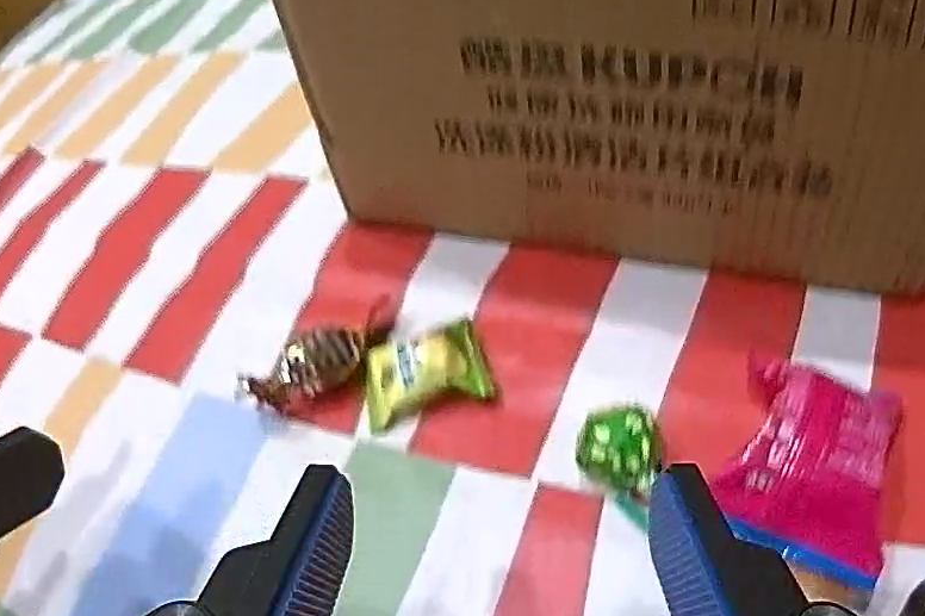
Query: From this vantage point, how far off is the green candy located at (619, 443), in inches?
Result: 8.0 inches
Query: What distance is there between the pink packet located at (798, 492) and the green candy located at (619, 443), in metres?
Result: 0.053 metres
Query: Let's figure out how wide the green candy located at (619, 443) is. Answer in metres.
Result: 0.025 metres
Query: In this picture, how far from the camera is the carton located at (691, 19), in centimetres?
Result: 18.6 centimetres
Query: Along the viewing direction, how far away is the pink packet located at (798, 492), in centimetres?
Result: 18.0 centimetres
